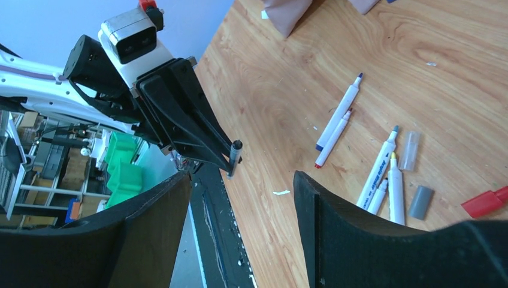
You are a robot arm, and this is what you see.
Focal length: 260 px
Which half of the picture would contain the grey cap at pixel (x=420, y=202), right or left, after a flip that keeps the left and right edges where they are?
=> right
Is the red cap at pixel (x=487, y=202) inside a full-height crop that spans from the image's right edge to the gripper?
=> yes
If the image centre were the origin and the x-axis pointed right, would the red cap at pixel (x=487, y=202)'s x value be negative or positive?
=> positive
